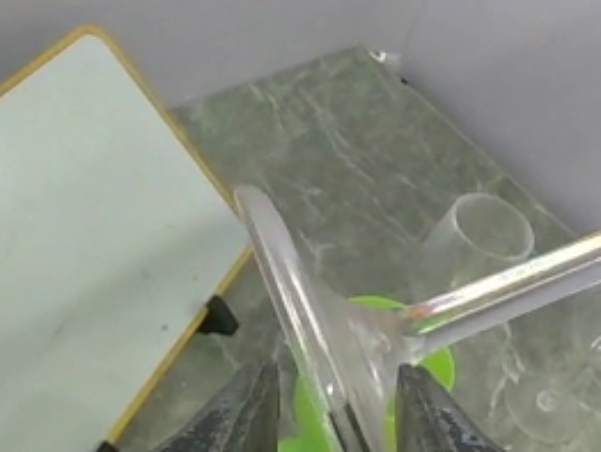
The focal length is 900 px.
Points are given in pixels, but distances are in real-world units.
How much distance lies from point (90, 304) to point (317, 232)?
0.817 ft

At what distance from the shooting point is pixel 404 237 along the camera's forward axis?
81.2 centimetres

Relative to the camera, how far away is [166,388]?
0.640m

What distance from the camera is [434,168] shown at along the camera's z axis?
888 mm

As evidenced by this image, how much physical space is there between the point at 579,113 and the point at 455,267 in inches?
14.63

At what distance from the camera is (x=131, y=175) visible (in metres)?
0.651

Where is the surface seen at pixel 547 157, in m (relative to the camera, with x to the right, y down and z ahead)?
(0.255, -0.071, 0.923)

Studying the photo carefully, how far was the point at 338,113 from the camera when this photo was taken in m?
0.902

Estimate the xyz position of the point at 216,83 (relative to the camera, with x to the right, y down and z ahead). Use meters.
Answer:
(-0.078, -0.133, 0.859)

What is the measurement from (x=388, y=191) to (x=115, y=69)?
11.54 inches

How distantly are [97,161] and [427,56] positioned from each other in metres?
0.481

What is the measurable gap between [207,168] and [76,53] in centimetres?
13.1

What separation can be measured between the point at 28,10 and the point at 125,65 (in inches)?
3.00

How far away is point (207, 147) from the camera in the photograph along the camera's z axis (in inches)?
32.12

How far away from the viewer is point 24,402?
1.761ft

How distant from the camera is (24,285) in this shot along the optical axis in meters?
0.560

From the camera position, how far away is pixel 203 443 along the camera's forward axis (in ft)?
0.346

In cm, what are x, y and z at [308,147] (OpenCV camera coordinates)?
(0.8, -7.3, 85.5)
